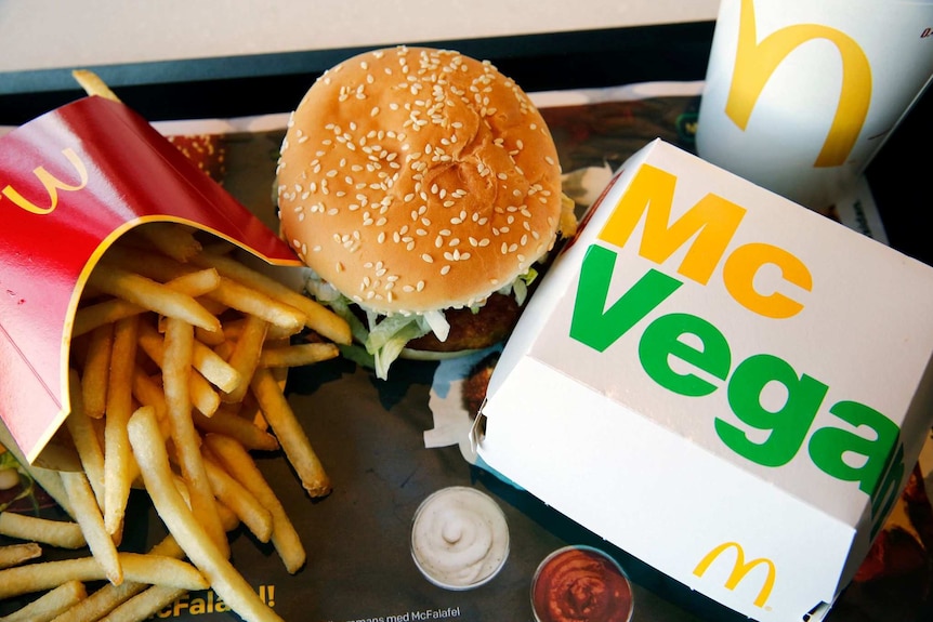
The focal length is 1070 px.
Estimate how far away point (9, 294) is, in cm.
33.8
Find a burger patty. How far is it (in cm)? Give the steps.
Pixel: (474, 327)
Edge pixels: (410, 348), (521, 307)
Apparent size = √((521 - 410)² + (348 - 307)²) = 118 px
True size ≈ 4.4 cm
Depth = focal length · true size / apparent size = 1070 · 4.4 / 118 = 39.9 cm
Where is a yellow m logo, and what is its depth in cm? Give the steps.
Pixel: (740, 569)
Edge pixels: (706, 554), (773, 584)
Apparent size = √((773 - 706)² + (584 - 554)²) = 73 px
True size ≈ 2.3 cm
Depth = focal length · true size / apparent size = 1070 · 2.3 / 73 = 33.7 cm
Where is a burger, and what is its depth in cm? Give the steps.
Pixel: (419, 199)
Edge pixels: (386, 50), (451, 355)
Apparent size = √((451 - 386)² + (355 - 50)²) = 312 px
True size ≈ 11.1 cm
Depth = focal length · true size / apparent size = 1070 · 11.1 / 312 = 38.1 cm
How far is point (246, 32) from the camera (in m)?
0.482
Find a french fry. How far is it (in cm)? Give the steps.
Pixel: (186, 426)
Edge pixels: (169, 318), (225, 554)
Apparent size = √((225 - 169)² + (554 - 318)²) = 243 px
True size ≈ 8.0 cm
Depth = focal length · true size / apparent size = 1070 · 8.0 / 243 = 35.2 cm
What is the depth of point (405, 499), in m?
0.398
